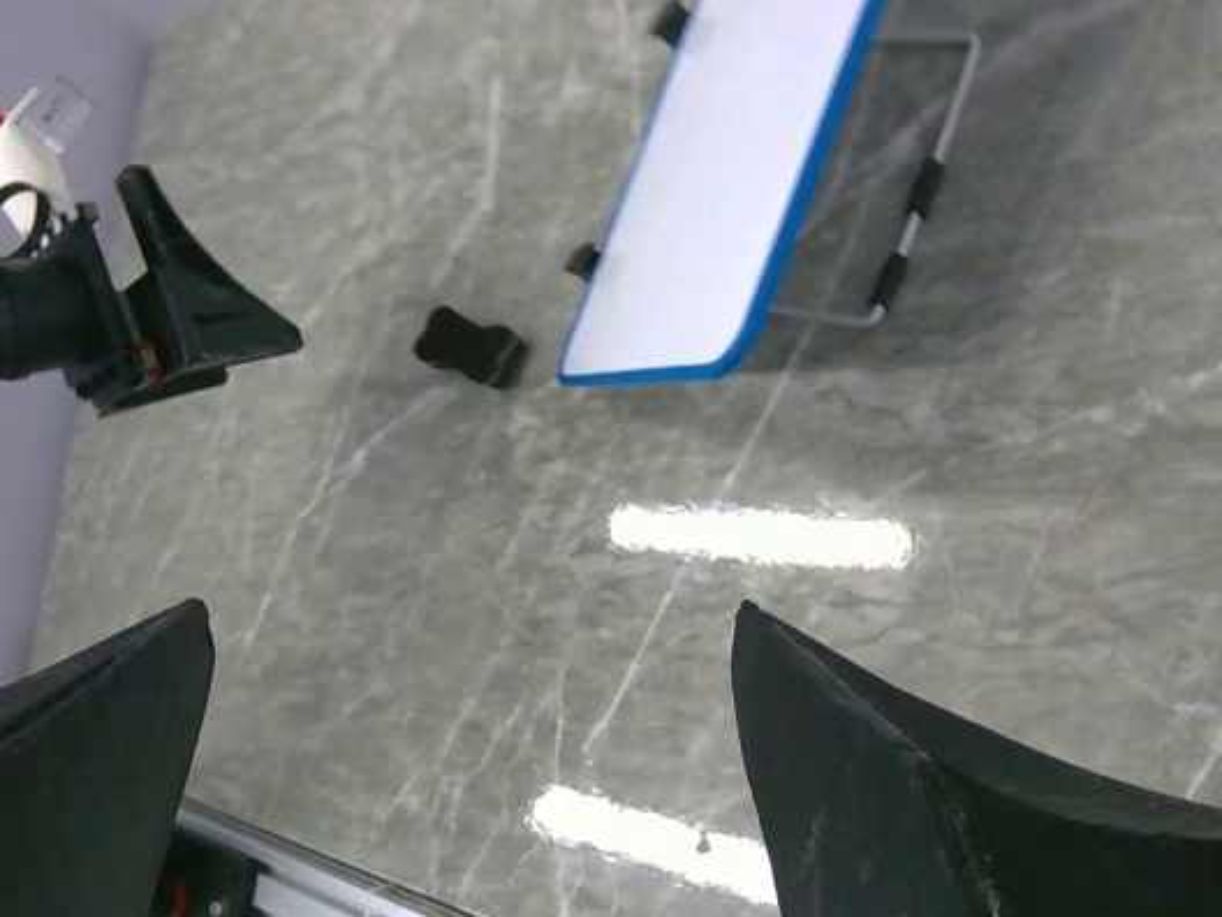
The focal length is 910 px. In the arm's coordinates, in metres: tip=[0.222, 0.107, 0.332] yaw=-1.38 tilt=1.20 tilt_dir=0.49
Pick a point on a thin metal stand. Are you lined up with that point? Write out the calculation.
Thin metal stand: at (952, 40)
Where the gripper would land, going straight down: (927, 684)
Offset right in the image ~ 0.042 m
Offset up in the image ~ 0.312 m
Image right, in the arm's axes = (cos(yaw), sin(yaw)) = (cos(-1.38), sin(-1.38)) = (0.190, -0.982)
Image up, in the arm's axes = (-sin(yaw), cos(yaw)) = (0.982, 0.190)
Move = offset right * image right + offset up * image up = 0.042 * (0.190, -0.982) + 0.312 * (0.982, 0.190) = (0.314, 0.018) m
Target = tip + move = (0.222, 0.107) + (0.314, 0.018) = (0.536, 0.125) m
Length of the move = sqrt(0.314**2 + 0.018**2) = 0.315 m
Lined up (within 0.02 m)? 0.315 >= 0.02, so no
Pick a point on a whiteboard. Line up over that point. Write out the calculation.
Whiteboard: at (755, 89)
Where the gripper would land, going straight down: (927, 684)
Offset right in the image ~ -0.020 m
Offset up in the image ~ 0.241 m
Image right, in the arm's axes = (cos(yaw), sin(yaw)) = (cos(-1.38), sin(-1.38)) = (0.190, -0.982)
Image up, in the arm's axes = (-sin(yaw), cos(yaw)) = (0.982, 0.190)
Move = offset right * image right + offset up * image up = -0.020 * (0.190, -0.982) + 0.241 * (0.982, 0.190) = (0.233, 0.065) m
Target = tip + move = (0.222, 0.107) + (0.233, 0.065) = (0.455, 0.172) m
Length of the move = sqrt(0.233**2 + 0.065**2) = 0.242 m
Lined up already (within 0.02 m)? 0.242 >= 0.02, so no
